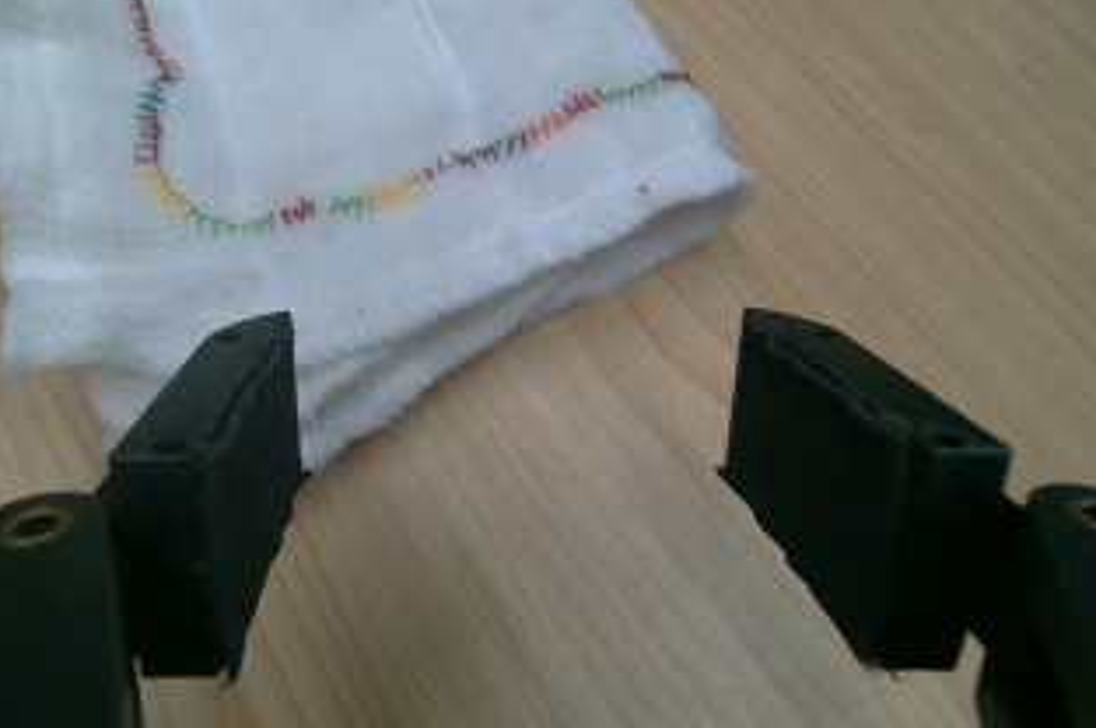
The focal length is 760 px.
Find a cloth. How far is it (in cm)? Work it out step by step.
Location: (344, 113)
Opposite edges: (3, 226), (664, 43)
Apparent size = sqrt((664 - 3)**2 + (226 - 43)**2) = 686 px
True size ~ 13.7 cm
Depth = focal length * true size / apparent size = 760 * 13.7 / 686 = 15.2 cm
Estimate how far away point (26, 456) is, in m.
0.133
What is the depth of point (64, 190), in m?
0.133
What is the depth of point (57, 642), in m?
0.051
